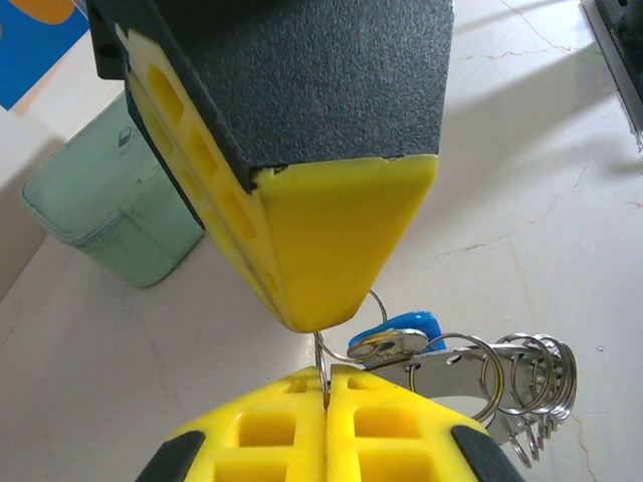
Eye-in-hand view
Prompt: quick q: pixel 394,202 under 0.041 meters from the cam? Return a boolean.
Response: False

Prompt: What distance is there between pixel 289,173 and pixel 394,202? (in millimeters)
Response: 20 millimeters.

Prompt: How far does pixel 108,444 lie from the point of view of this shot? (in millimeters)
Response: 312 millimeters.

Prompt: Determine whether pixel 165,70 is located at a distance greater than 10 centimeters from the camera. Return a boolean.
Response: False

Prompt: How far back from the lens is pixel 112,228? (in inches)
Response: 13.8 inches.

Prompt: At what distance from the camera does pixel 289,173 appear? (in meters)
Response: 0.057 meters.

